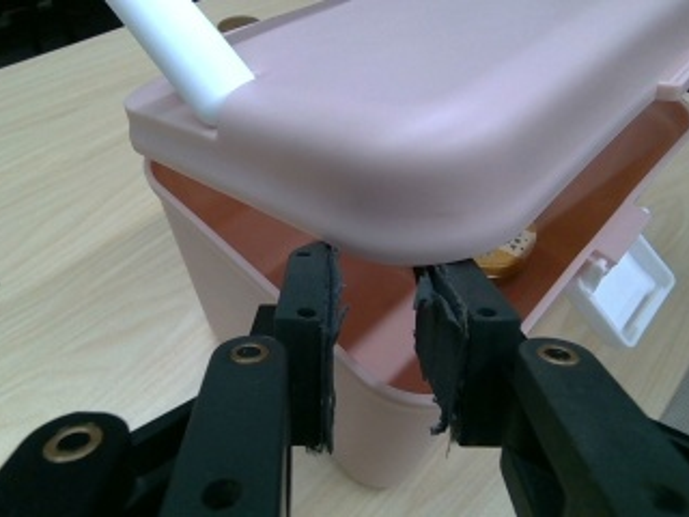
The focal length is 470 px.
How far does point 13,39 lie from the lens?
161.8cm

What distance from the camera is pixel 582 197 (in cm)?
28.2

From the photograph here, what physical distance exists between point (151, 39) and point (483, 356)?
0.345 ft

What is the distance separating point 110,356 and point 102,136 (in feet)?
0.698

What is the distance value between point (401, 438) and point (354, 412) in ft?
0.059

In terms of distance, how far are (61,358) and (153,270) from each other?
0.075 metres

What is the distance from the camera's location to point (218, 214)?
0.788ft

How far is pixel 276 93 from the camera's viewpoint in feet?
0.351

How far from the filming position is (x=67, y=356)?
0.266m

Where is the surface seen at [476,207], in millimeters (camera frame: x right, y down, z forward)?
(25, -10, 89)

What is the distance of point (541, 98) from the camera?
93mm

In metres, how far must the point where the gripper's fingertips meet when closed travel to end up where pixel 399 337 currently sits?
0.174

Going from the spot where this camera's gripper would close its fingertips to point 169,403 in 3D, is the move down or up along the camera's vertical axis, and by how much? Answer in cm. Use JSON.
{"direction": "down", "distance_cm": 7.1}

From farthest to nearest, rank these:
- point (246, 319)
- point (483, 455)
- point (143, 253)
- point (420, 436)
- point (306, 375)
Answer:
point (143, 253) > point (483, 455) > point (246, 319) > point (420, 436) > point (306, 375)

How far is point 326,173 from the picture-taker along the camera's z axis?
0.304ft

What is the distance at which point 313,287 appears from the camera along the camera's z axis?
84mm

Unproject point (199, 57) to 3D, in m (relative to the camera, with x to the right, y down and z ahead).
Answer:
(-0.035, -0.049, 0.113)

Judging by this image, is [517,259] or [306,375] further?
[517,259]

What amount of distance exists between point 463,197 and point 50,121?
433 mm

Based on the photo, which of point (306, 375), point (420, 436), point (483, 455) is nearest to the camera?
point (306, 375)

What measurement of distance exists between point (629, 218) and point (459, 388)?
13.2 cm

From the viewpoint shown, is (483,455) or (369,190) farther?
(483,455)

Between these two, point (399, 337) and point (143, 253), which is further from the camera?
point (143, 253)

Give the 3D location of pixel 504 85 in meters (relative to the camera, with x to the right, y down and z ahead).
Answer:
(0.032, -0.034, 0.092)

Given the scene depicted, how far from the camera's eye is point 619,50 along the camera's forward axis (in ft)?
0.371

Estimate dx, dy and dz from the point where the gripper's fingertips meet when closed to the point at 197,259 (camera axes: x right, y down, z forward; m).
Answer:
(-0.072, -0.007, 0.089)

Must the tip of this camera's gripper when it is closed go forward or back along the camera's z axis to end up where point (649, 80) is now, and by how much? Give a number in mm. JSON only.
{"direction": "forward", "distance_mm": 22}
